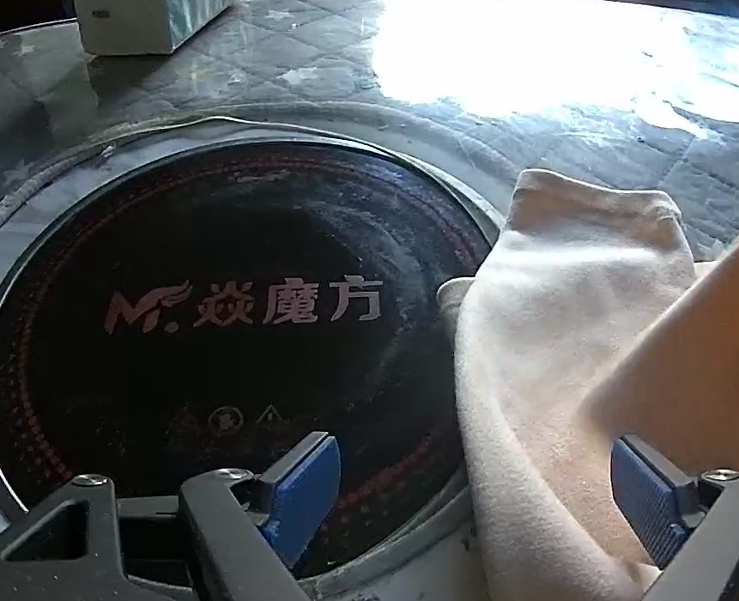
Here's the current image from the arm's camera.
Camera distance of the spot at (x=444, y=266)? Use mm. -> Approximately 264 millimeters.
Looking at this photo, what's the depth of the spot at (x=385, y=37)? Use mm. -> Looks like 422 millimeters.
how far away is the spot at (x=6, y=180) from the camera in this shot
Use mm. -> It's about 319 millimeters away.
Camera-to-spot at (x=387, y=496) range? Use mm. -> 194 millimeters, roughly.
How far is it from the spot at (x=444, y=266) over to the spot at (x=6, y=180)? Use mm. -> About 253 millimeters.
